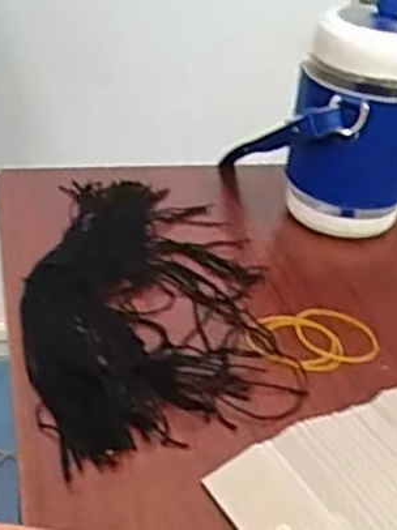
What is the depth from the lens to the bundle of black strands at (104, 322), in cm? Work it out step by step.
Edges: (100, 181), (179, 447)
Actual span across the view: about 16.8 cm
Span in pixels = sqrt((179 - 100)^2 + (447 - 181)^2) = 277 px
Focal length: about 800 px
Depth = focal length * actual span / span in pixels = 800 * 16.8 / 277 = 48.5 cm
